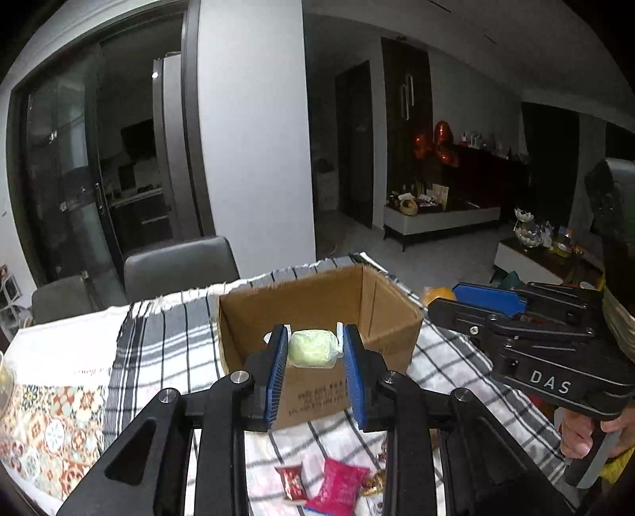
Camera distance of the surface at 444,110 (meters)?
2.13 meters.
Can you tell if the surface at 371,130 is more than 1 meter away from the camera?
Yep.
Next, the distance between the surface at 174,402 and the surface at 444,110. I need it in meters.
3.23 meters.
Find the distance between the surface at 131,166 and the camera. I need it in meters.
2.56 meters.
What's the camera's distance to the surface at 118,333 (meters)?
0.45 meters.
Tell me which of the surface at 174,402 and the surface at 437,303 is more distant from the lens.
The surface at 437,303.
I'd like the distance from the camera to the surface at 121,225. I need it in meters.
2.53 meters.
